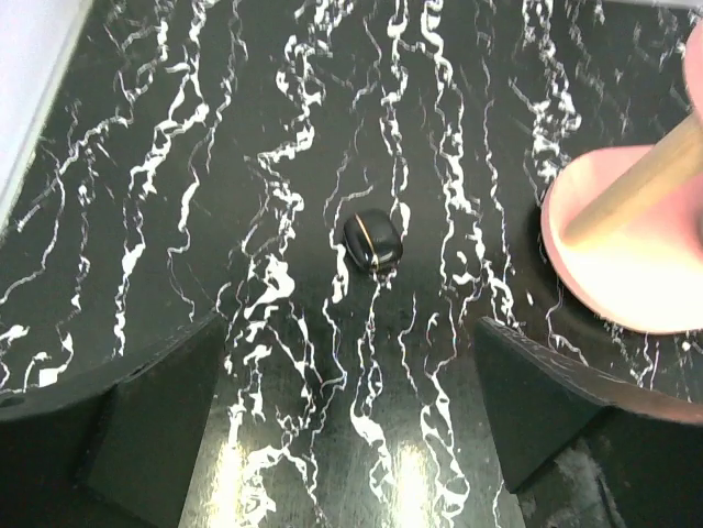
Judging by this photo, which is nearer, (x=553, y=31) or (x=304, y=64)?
(x=304, y=64)

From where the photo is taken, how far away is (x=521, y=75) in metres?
0.477

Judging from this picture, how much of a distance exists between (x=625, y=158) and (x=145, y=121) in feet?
1.526

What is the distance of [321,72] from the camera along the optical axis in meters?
0.454

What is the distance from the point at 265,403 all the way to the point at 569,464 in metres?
0.276

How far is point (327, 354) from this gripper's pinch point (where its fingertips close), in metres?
0.204

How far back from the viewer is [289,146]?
0.416 m

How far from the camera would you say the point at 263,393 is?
1.086ft

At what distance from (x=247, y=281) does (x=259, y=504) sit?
0.170 meters

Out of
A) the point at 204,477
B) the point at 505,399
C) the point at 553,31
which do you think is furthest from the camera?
the point at 553,31

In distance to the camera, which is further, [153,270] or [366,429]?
[153,270]

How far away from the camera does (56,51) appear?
43.5 centimetres

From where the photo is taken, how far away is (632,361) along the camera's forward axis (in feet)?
1.197

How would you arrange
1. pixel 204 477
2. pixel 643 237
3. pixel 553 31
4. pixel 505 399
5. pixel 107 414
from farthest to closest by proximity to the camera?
pixel 553 31, pixel 643 237, pixel 204 477, pixel 505 399, pixel 107 414

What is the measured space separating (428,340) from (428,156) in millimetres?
184

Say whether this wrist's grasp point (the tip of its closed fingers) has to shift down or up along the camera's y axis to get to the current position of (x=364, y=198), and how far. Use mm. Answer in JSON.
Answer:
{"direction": "up", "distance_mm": 84}

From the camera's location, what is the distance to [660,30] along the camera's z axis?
1.721 feet

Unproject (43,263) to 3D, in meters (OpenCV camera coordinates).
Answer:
(-0.259, -0.004, 0.354)

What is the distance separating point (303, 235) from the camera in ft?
1.256

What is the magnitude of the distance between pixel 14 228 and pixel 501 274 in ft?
1.399

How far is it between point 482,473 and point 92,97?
1.612 ft

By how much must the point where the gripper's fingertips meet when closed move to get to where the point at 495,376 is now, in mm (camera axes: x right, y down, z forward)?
(44, 13, -23)

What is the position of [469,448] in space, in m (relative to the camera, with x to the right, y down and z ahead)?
(0.090, 0.139, 0.328)

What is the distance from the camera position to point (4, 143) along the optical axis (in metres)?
0.386

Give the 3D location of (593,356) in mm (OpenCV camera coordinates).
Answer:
(206, 76, 363)

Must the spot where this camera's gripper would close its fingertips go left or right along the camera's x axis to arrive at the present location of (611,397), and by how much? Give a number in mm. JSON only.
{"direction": "right", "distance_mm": 49}
